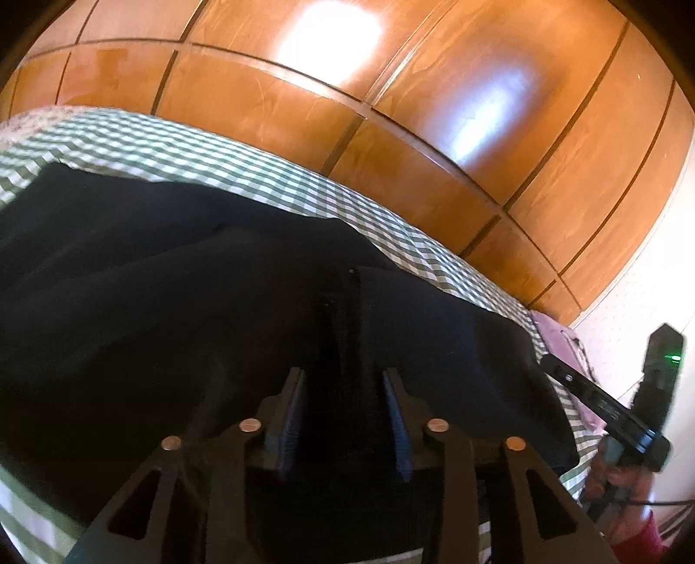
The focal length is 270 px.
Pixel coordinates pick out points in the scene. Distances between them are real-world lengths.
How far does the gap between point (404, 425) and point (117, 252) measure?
0.177 m

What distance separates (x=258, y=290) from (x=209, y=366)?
5.4 centimetres

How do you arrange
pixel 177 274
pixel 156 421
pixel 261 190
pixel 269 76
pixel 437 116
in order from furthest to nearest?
pixel 437 116, pixel 269 76, pixel 261 190, pixel 177 274, pixel 156 421

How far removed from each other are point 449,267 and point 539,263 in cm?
46.2

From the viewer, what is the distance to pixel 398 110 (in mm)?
381

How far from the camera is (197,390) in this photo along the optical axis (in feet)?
0.335

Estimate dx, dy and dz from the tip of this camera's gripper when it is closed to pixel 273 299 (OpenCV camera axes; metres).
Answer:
(-0.040, -0.035, 0.020)

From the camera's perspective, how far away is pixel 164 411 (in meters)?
0.087

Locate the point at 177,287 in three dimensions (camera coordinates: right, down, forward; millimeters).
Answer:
(-88, -7, 122)

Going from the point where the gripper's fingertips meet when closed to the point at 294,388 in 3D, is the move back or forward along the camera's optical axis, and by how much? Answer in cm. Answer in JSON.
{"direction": "back", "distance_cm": 3.1}

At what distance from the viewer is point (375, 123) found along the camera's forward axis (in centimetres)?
39.8

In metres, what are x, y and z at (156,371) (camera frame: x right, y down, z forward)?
(-0.084, 0.032, 0.096)

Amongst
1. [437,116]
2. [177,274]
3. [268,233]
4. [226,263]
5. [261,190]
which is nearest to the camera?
[177,274]

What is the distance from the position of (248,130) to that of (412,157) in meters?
0.306

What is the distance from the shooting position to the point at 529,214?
52.8cm

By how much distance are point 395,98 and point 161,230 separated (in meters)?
0.432

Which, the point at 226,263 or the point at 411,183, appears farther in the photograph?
the point at 411,183

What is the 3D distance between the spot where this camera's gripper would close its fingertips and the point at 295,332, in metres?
0.034

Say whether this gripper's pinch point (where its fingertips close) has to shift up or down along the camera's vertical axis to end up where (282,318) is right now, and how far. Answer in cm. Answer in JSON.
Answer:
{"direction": "up", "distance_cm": 2.5}

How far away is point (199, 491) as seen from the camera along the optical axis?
0.049 metres

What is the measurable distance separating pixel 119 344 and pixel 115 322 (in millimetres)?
11

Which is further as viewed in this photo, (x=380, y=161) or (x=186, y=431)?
(x=380, y=161)

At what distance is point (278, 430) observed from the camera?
0.075 meters

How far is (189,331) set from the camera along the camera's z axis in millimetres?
116

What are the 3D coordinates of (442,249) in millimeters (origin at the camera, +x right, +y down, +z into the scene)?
(192, -100, 492)

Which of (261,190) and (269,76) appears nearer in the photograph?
(261,190)

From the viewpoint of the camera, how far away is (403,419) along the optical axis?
8.1 cm
